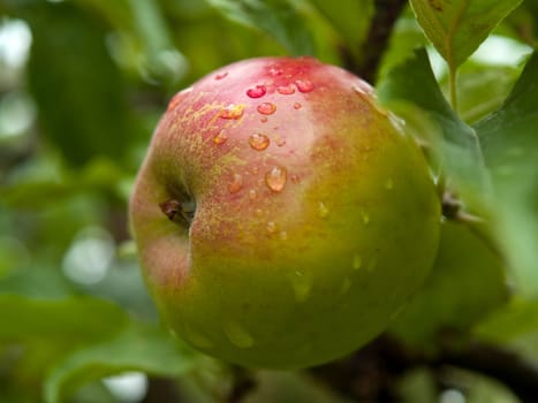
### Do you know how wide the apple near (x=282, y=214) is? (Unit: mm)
73 millimetres

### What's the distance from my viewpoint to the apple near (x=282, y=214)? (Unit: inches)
12.2 inches

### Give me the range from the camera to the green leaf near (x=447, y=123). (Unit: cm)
31.2 centimetres

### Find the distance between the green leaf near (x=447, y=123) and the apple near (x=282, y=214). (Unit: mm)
43 millimetres

